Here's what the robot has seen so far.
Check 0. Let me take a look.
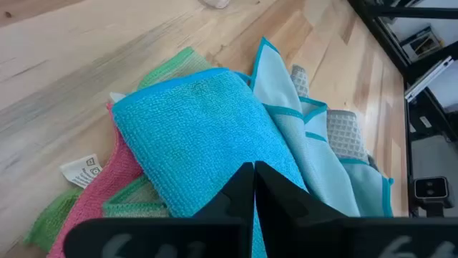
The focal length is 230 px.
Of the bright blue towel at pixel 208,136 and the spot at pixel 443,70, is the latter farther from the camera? Yes
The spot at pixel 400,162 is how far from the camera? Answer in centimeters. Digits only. 42.5
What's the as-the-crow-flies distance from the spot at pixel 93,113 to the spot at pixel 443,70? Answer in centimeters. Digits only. 79.1
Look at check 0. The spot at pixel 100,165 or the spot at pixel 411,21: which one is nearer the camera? spot at pixel 100,165
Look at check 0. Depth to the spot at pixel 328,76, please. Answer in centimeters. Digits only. 37.9
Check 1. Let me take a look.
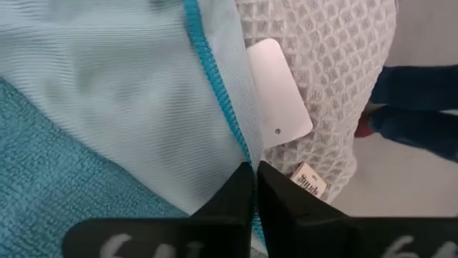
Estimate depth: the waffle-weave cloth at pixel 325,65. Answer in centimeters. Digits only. 12.1
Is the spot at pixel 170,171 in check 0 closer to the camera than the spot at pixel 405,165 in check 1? Yes
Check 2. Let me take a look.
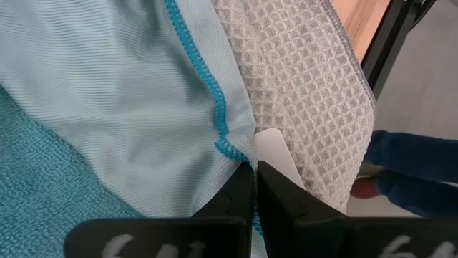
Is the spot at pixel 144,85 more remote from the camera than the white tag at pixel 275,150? No
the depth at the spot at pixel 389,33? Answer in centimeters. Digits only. 16.1
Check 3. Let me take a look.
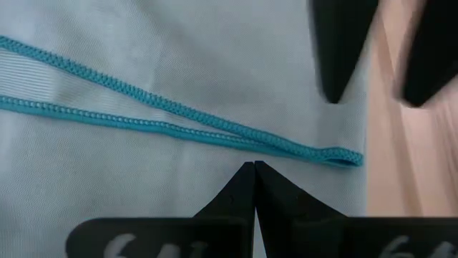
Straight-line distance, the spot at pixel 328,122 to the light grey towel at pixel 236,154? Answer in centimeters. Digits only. 5.4
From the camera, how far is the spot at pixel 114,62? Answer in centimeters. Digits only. 12.0
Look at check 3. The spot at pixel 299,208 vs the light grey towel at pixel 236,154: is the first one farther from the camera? No
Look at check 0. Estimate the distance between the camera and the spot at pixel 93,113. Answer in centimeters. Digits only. 16.0
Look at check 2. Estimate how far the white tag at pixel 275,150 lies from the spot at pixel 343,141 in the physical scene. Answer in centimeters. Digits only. 4.9
